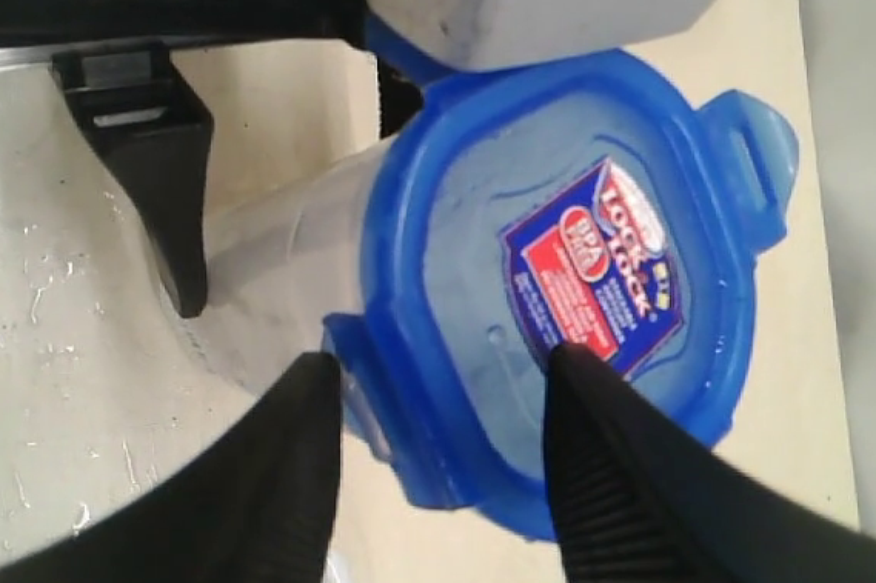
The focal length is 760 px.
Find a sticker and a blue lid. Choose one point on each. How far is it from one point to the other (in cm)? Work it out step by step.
Sticker: pixel (588, 266), depth ~ 12.9 cm
Blue lid: pixel (558, 203), depth ~ 12.6 cm
Gap in the image plane ~ 1.2 cm
Depth gap = 12.9 - 12.6 = 0.3 cm
Distance = sqrt(gap in the image plane**2 + depth gap**2) = sqrt(1.2**2 + 0.3**2) = 1.2 cm
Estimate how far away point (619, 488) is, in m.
0.08
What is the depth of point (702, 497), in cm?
7.3
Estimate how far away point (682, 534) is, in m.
0.07
